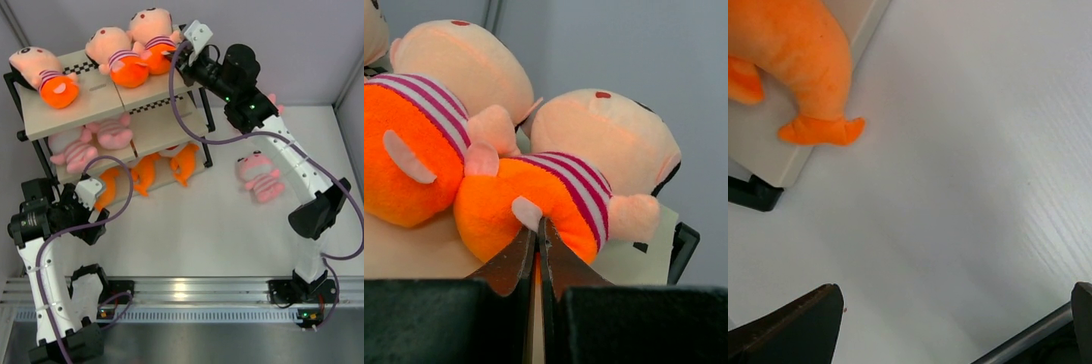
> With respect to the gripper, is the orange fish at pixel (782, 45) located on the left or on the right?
left
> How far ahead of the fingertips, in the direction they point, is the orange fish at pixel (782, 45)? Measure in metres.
0.161
